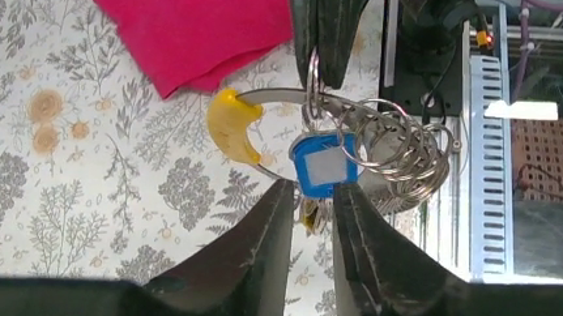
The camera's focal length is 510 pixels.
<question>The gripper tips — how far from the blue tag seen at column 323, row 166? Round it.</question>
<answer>1 centimeter</answer>
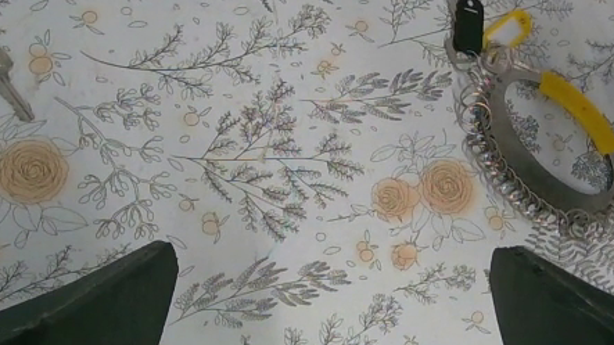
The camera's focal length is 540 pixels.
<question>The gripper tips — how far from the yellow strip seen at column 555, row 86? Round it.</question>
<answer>31 centimeters</answer>
